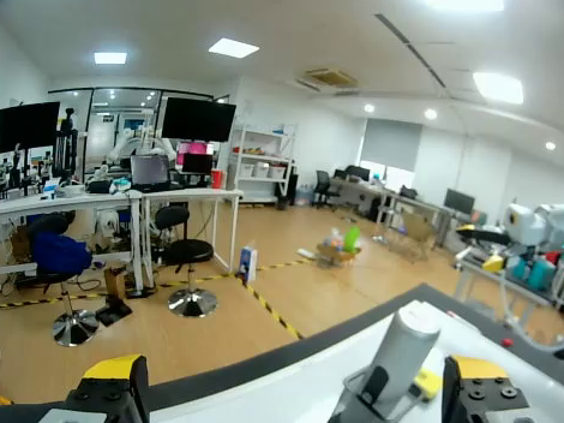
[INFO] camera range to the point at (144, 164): 6 feet
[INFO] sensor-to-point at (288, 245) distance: 10 feet
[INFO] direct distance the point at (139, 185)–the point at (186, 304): 3 feet
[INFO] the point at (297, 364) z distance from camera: 1 foot
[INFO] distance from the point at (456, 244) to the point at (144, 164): 17 feet
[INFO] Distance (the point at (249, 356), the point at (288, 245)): 6 feet
